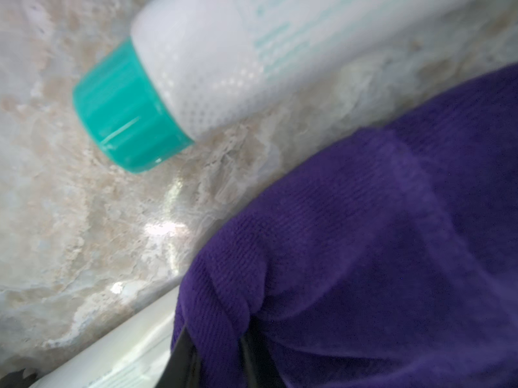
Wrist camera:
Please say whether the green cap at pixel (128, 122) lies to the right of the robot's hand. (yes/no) No.
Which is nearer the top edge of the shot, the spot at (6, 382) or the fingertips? The fingertips.
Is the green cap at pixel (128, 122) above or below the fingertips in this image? Above.
